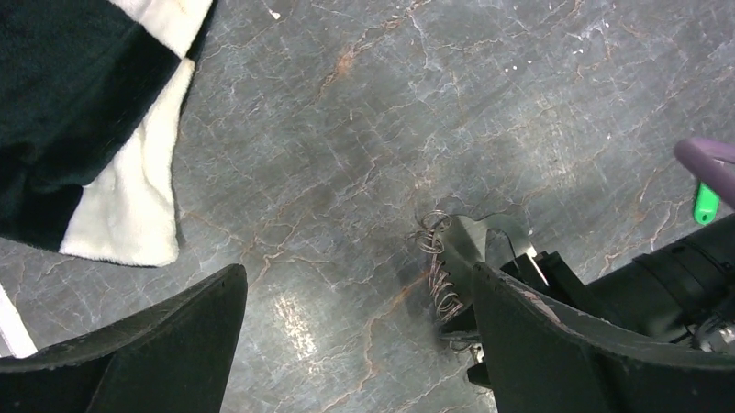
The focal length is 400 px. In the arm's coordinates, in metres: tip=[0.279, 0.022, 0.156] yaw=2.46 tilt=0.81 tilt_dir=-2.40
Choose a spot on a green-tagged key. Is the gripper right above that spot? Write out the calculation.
Green-tagged key: pixel (706, 208)
Spot straight below the gripper: (328, 230)
Gap right in the picture: about 0.343 m
Gap up in the picture: about 0.010 m
Picture right, in the arm's axes = (cos(yaw), sin(yaw)) = (cos(2.46), sin(2.46)) = (-0.777, 0.630)
Picture up, in the arm's axes = (-sin(yaw), cos(yaw)) = (-0.630, -0.777)
Move = gap right * picture right + gap up * picture up = 0.343 * (-0.777, 0.630) + 0.010 * (-0.630, -0.777) = (-0.273, 0.208) m
New position = tip + move = (0.279, 0.022) + (-0.273, 0.208) = (0.006, 0.230) m
Distance to move = sqrt((-0.273)^2 + 0.208^2) = 0.343 m
Lined up (within 0.02 m)? 0.343 >= 0.02, so no
